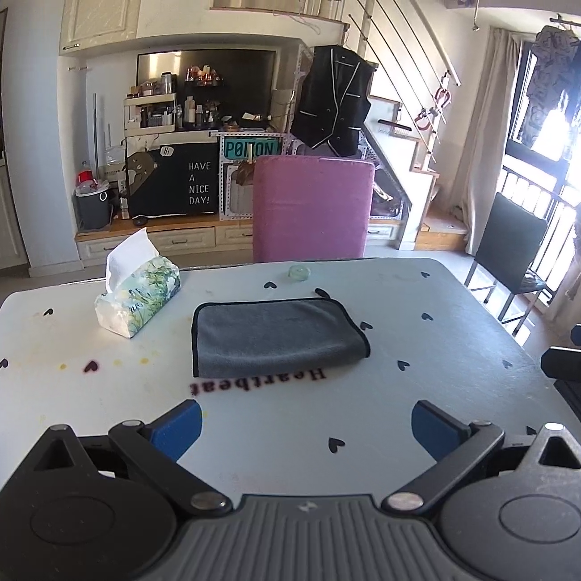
Query: please estimate depth for the floral tissue pack near x=142, y=279
Result: roughly 56.2 centimetres
Query: For the log: distance between the grey towel near x=266, y=338 and the floral tissue pack near x=142, y=279?
Result: roughly 25.8 centimetres
Query: What is the longest measurement of the grey towel near x=266, y=338?
Result: roughly 29.9 centimetres
